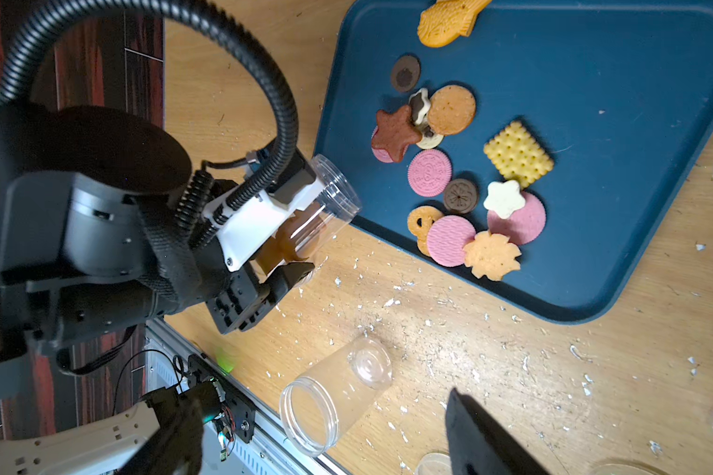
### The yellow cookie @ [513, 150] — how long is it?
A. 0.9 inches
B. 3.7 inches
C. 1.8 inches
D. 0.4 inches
C. 1.8 inches

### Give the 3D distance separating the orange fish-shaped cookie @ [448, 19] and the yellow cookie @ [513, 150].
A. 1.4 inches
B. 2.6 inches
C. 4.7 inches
C. 4.7 inches

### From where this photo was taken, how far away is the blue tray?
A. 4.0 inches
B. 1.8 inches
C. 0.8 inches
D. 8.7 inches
D. 8.7 inches

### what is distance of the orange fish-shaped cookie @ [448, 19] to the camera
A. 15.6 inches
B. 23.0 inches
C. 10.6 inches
C. 10.6 inches

